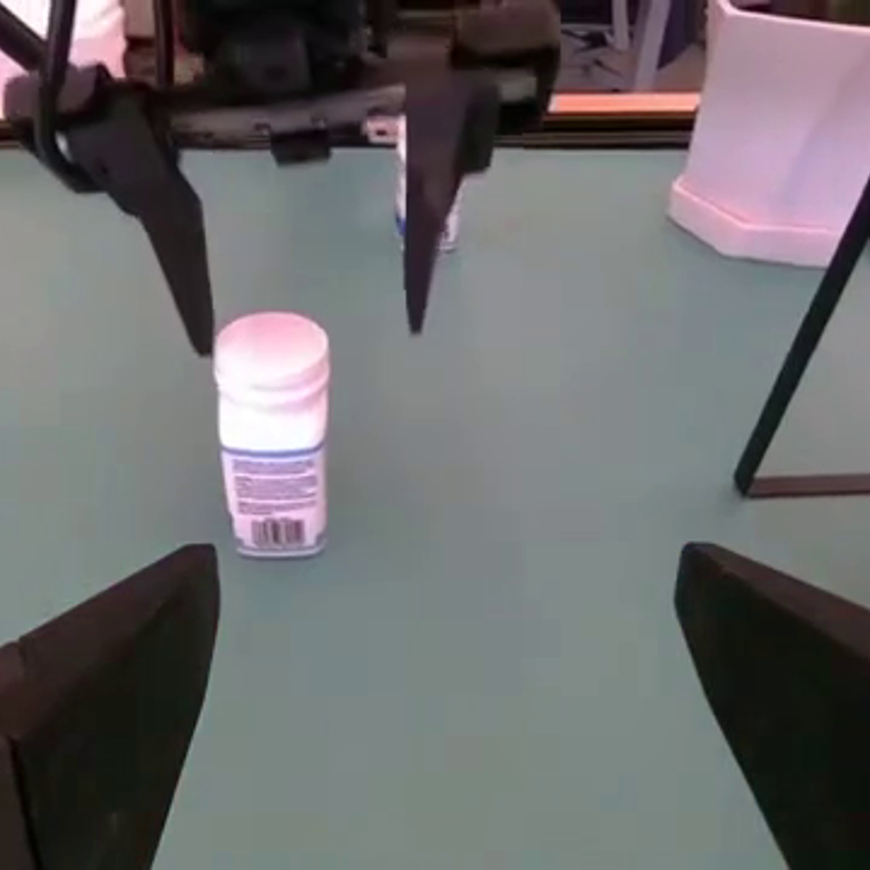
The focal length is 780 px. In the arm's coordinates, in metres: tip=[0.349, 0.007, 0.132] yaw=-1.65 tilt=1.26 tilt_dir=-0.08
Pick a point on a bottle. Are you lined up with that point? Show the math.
Bottle: pixel (274, 436)
Where the gripper would land, going straight down: below the picture
Gap right in the picture ≈ -0.042 m
Gap up in the picture ≈ 0.129 m
Picture right, in the arm's axes = (cos(yaw), sin(yaw)) = (cos(-1.65), sin(-1.65)) = (-0.079, -0.997)
Picture up, in the arm's axes = (-sin(yaw), cos(yaw)) = (0.997, -0.079)
Move = gap right · picture right + gap up · picture up = -0.042 · (-0.079, -0.997) + 0.129 · (0.997, -0.079) = (0.132, 0.032) m
Goal = tip + move = (0.349, 0.007) + (0.132, 0.032) = (0.481, 0.039) m
Length of the move = √(0.132² + 0.032²) = 0.136 m
Lined up (within 0.02 m)? 0.136 ≥ 0.02, so no
